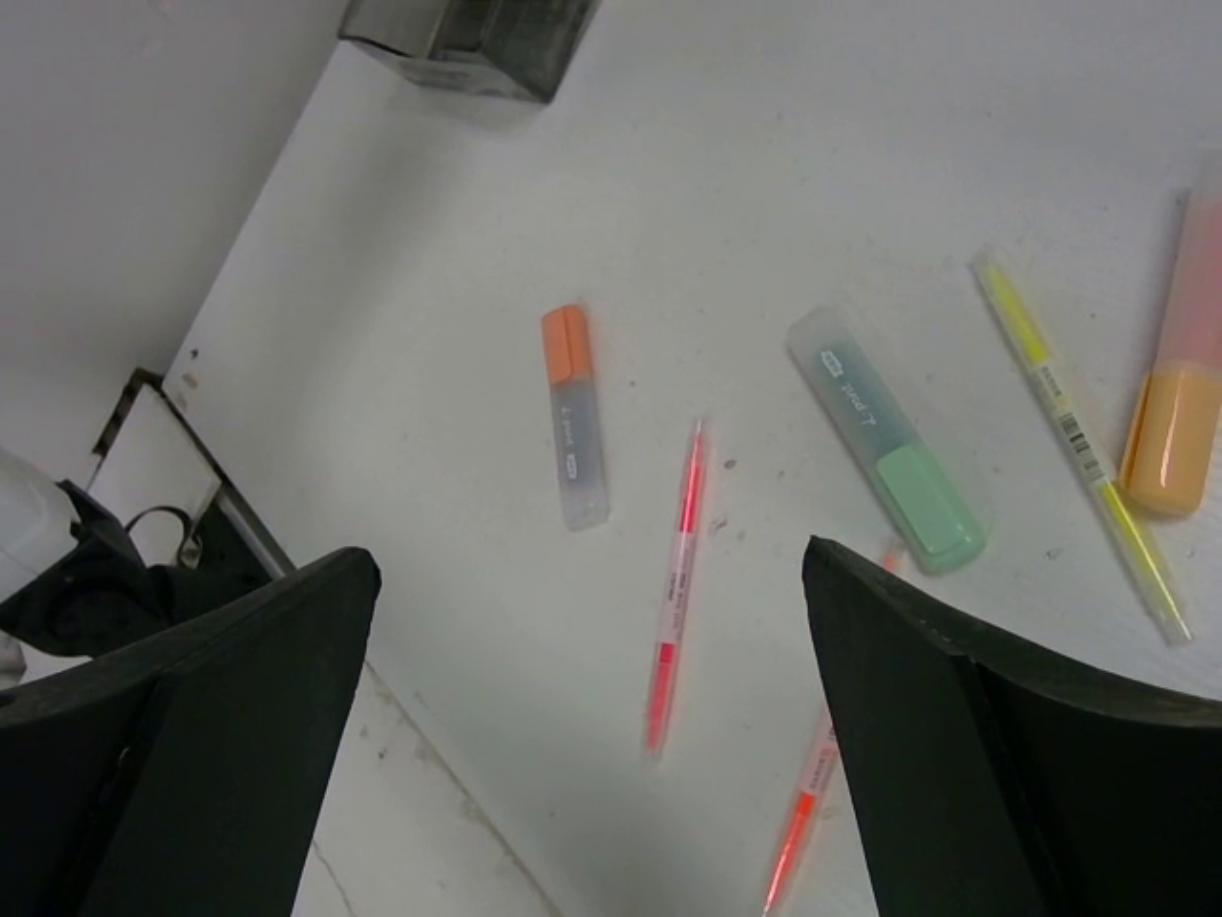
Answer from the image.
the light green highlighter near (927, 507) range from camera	26.9 centimeters
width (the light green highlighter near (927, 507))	2.5 centimeters
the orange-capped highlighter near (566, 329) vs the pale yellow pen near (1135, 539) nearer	The pale yellow pen
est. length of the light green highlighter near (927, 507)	11.8 centimeters
